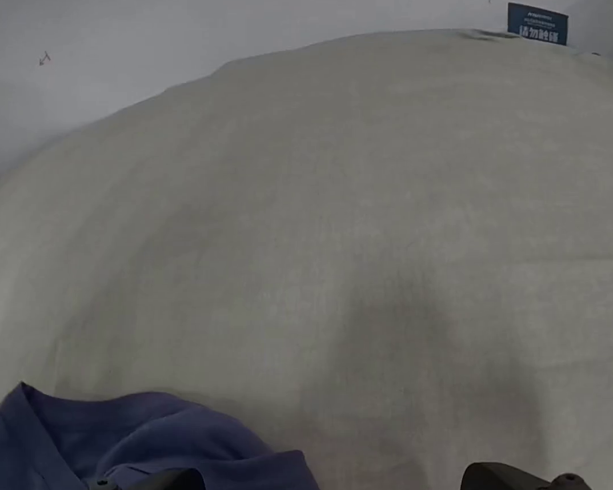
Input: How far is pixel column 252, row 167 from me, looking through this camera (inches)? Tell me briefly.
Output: From where the picture was taken, pixel column 252, row 167 is about 10.4 inches away.
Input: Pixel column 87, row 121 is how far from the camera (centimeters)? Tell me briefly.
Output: Pixel column 87, row 121 is at a depth of 82.9 centimeters.
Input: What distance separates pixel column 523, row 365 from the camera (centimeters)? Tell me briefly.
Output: Pixel column 523, row 365 appears at a camera distance of 11.3 centimeters.
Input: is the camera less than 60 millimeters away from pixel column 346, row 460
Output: No
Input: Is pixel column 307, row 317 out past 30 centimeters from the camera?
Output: No
